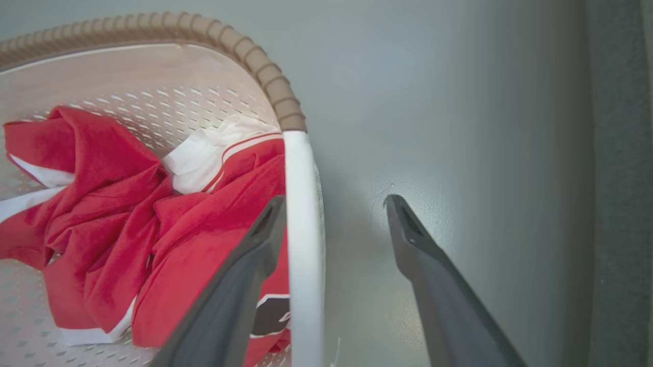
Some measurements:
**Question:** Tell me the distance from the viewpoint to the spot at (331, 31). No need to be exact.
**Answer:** about 24 centimeters

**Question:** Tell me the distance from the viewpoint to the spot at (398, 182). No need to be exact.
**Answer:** about 21 centimeters

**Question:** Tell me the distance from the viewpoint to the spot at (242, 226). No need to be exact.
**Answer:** about 18 centimeters

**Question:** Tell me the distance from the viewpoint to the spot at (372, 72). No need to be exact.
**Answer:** about 23 centimeters

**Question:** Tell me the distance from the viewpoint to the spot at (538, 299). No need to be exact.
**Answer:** about 18 centimeters

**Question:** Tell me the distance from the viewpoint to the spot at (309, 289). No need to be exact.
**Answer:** about 9 centimeters

